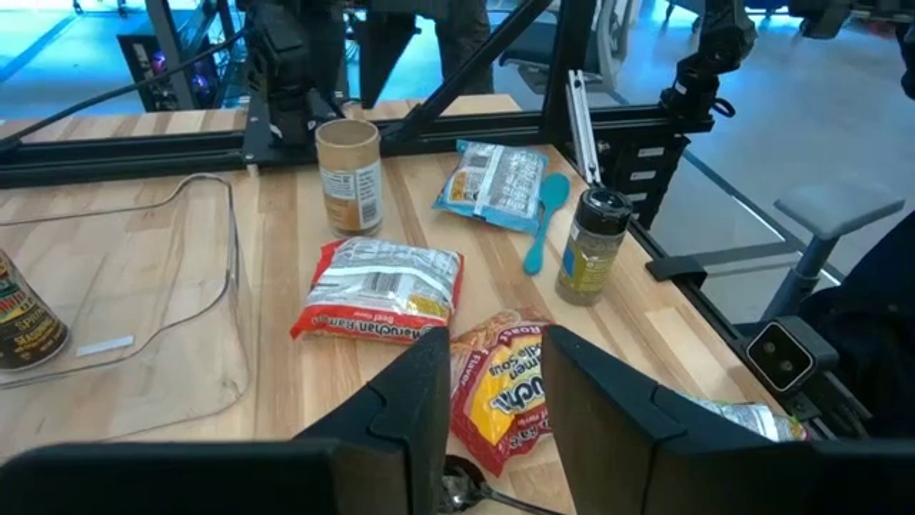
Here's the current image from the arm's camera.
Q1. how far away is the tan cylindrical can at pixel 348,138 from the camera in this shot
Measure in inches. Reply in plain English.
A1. In this image, the depth of the tan cylindrical can at pixel 348,138 is roughly 18 inches.

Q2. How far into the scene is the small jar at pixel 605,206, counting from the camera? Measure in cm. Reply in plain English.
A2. From the lens, the small jar at pixel 605,206 is about 38 centimetres away.

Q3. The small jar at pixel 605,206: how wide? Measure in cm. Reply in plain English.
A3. Edge to edge, the small jar at pixel 605,206 spans 4 centimetres.

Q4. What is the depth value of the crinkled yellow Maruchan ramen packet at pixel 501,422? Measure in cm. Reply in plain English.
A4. The crinkled yellow Maruchan ramen packet at pixel 501,422 appears at a camera distance of 29 centimetres.

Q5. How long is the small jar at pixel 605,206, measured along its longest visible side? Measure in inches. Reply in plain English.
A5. The real-world length of the small jar at pixel 605,206 comes to approximately 4 inches.

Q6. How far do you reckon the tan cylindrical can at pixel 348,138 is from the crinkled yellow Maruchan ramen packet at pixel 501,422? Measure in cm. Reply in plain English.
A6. The direct distance between the tan cylindrical can at pixel 348,138 and the crinkled yellow Maruchan ramen packet at pixel 501,422 works out to 31 centimetres.

